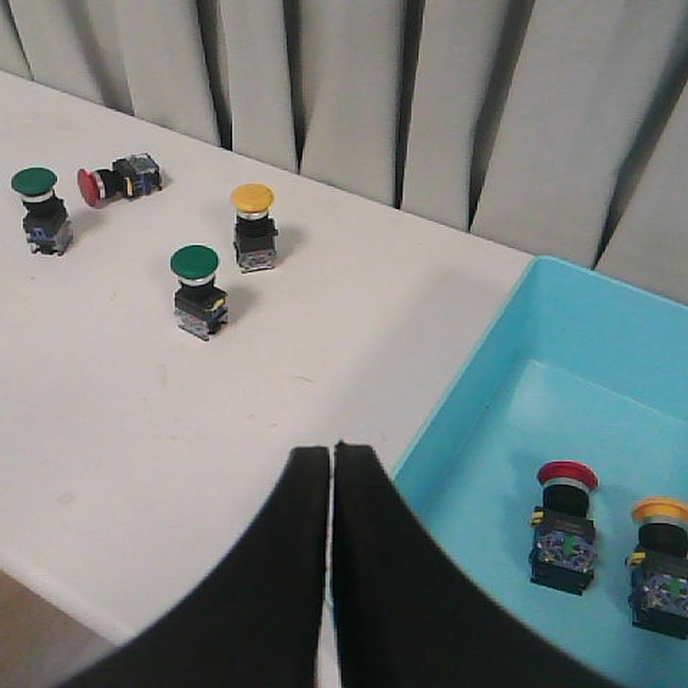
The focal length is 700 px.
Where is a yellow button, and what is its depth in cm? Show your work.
Position in the image: (252, 197)
Edges: (231, 198), (273, 198)
Size in the image = 273 − 231 = 42 px
True size ≈ 3.7 cm
Depth = focal length × true size / size in the image = 700 × 3.7 / 42 = 61.7 cm
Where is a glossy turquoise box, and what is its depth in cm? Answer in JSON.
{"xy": [594, 371], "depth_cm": 57.5}
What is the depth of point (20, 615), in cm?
115.1
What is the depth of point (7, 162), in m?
0.776
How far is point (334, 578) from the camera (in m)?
0.103
